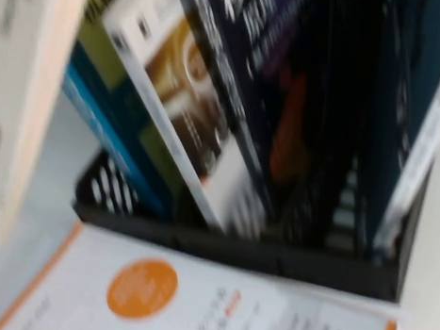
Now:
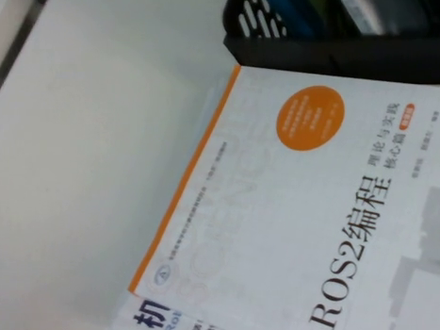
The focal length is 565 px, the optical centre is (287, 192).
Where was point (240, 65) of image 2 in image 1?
[83, 223]
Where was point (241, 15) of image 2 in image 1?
[94, 179]
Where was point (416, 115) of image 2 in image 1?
[241, 303]
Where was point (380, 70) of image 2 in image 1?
[215, 254]
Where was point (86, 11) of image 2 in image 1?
out of view
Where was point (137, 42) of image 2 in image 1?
out of view
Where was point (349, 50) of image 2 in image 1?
[190, 233]
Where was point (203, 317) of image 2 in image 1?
out of view
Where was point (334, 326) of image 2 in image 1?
out of view
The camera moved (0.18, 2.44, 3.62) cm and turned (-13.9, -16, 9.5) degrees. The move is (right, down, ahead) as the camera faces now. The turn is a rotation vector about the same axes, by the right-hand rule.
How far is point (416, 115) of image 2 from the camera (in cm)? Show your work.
Match in image 1: (241, 303)
Lens distortion: small
Corrected for the turn = (241, 303) rotated by (13.9, 16, -9.5) degrees = (408, 158)
Disparity in y = 158 - 115 = 43 px
Pixels from centre = 158 - 192 = -34 px
Depth = (focal length * move down - pixels from centre * move ahead) / disparity = (565 * 2.44 - (-34) * 3.62) / 43 = (1378.6 - (-123.08)) / 43 = 1501.68 / 43 = 34.9 cm
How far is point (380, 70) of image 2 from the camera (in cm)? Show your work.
Match in image 1: (215, 254)
Lens distortion: small
Corrected for the turn = (215, 254) rotated by (13.9, 16, -9.5) degrees = (374, 114)
Disparity in y = 114 - 70 = 44 px
Pixels from centre = 114 - 192 = -78 px
Depth = (focal length * move down - pixels from centre * move ahead) / disparity = (565 * 2.44 - (-78) * 3.62) / 44 = (1378.6 - (-282.36)) / 44 = 1660.96 / 44 = 37.7 cm
